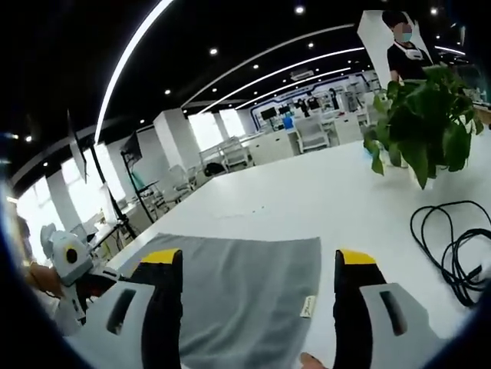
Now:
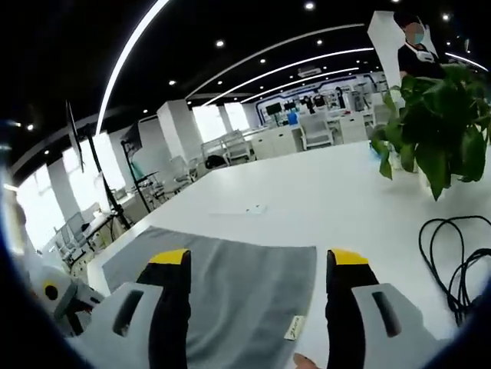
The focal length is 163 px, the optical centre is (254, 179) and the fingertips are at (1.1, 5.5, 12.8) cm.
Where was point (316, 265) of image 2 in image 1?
[321, 253]
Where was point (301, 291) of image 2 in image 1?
[310, 278]
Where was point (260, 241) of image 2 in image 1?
[267, 238]
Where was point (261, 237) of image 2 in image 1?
[269, 235]
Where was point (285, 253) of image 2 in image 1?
[292, 246]
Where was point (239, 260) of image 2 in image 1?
[251, 256]
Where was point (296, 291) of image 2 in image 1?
[305, 277]
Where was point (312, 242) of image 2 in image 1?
[315, 234]
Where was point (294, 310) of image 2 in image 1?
[305, 293]
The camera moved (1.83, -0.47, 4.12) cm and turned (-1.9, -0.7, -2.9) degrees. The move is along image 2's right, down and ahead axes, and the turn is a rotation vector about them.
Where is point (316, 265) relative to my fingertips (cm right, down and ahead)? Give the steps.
Same point in image 1: (321, 253)
Lens distortion: large, but it mostly cancels out here
With the camera's turn undone = (321, 253) rotated by (1.9, 0.7, 2.9) degrees = (319, 250)
Shift in y = 250 − 265 = -15 px
Pixels from centre = 250 − 179 = 71 px
Depth = (focal length × move down − pixels from centre × move ahead) / shift = (163 × (-0.47) − 71 × 4.12) / (-15) = (-76.61 − 292.52) / (-15) = -369.13 / (-15) = 24.6 cm
Right of the camera ≈ 11.1 cm
Down from the camera ≈ 15.1 cm
Offset = (right, down, depth) − fingertips = (11.1, 15.1, 24.6) − (1.1, 5.5, 12.8) = (10.0, 9.6, 11.8) cm
Would closing now pinch that exact spot? no
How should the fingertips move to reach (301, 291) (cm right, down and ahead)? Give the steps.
Same point in image 1: (310, 278)
Lens distortion: too large to triangulate
Depth by eye ≈ 20.0 cm
Right of the camera ≈ 7.3 cm
Down from the camera ≈ 17.2 cm
Offset = (right, down, depth) − fingertips = (7.3, 17.2, 20.0) − (1.1, 5.5, 12.8) = (6.2, 11.7, 7.2) cm
Would closing now pinch that exact spot? no
